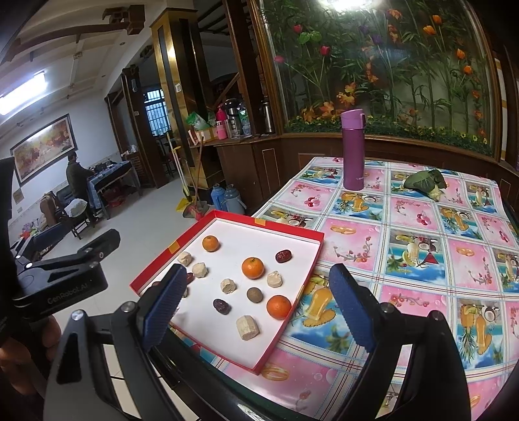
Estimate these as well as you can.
Q: To tow the orange fruit @ <253, 268> farther from the purple flask, which way should the robot drag it, left or right?
A: left
Q: Passing an item from the spot of the purple flask to the spot of the brown round fruit @ <210, 243>, which image direction does it move: left or right?
A: left
Q: Rejecting the object shown higher in the frame, which of the brown round fruit @ <210, 243> or the purple flask would be chosen?
A: the brown round fruit
